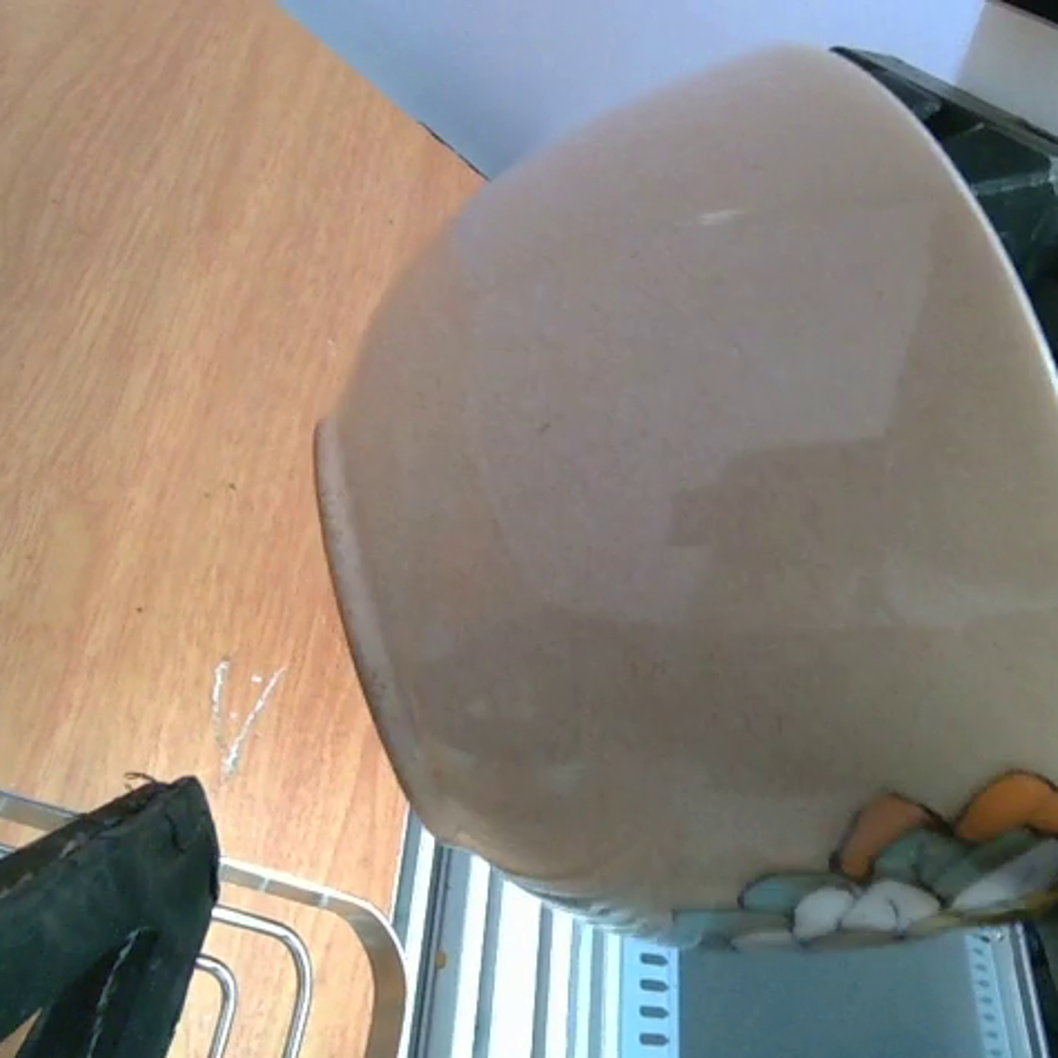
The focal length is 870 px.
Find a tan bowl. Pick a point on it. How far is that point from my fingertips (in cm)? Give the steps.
Where the fingertips would meet: at (620, 836), depth ~ 9.5 cm
Tan bowl: at (713, 540), depth ~ 7.1 cm
Ahead = object depth - fingertip depth = 7.1 - 9.5 = -2.4 cm
Right of the fingertips ~ 0.7 cm
Down from the fingertips ~ -3.3 cm
Straight-line distance = sqrt(ahead**2 + right**2 + down**2) = sqrt((-2.4)**2 + 0.7**2 + (-3.3)**2) = 4.1 cm
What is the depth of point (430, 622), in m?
0.080
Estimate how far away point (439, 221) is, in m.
0.496
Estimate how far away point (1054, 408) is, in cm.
6.4
